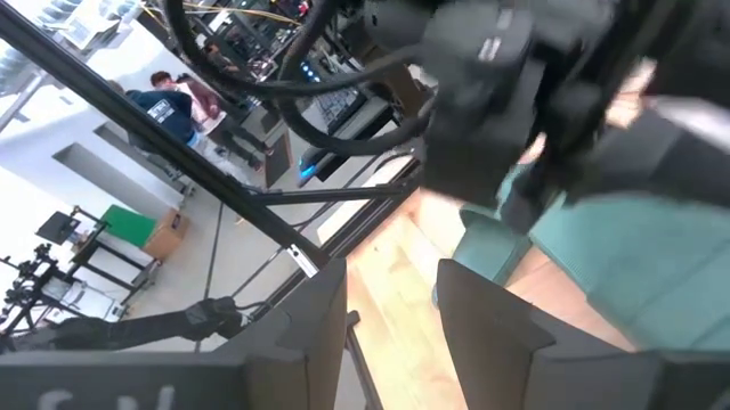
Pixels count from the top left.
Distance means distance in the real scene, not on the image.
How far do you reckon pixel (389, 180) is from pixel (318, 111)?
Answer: 62.9 centimetres
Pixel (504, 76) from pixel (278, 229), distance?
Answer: 63.9 centimetres
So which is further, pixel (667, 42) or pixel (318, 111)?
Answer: pixel (318, 111)
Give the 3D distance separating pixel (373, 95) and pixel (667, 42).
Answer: 101.8 centimetres
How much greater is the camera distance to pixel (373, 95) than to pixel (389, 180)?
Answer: 27.0 centimetres
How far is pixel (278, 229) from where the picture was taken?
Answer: 73.0 centimetres
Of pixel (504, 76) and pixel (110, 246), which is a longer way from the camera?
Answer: pixel (110, 246)
